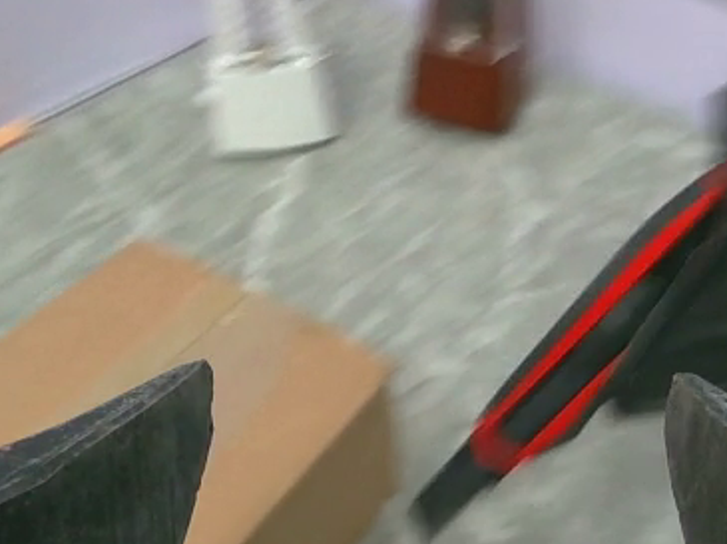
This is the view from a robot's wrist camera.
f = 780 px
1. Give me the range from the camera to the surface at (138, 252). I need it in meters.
Its depth is about 0.412 m.
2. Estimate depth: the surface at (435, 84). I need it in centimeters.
63.6 cm, roughly.
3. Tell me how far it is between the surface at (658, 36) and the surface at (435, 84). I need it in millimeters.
roughly 213 mm
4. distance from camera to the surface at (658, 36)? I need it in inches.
Roughly 26.4 in.
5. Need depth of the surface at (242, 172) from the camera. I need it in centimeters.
Approximately 63.2 cm.
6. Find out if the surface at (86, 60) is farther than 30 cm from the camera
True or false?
True.
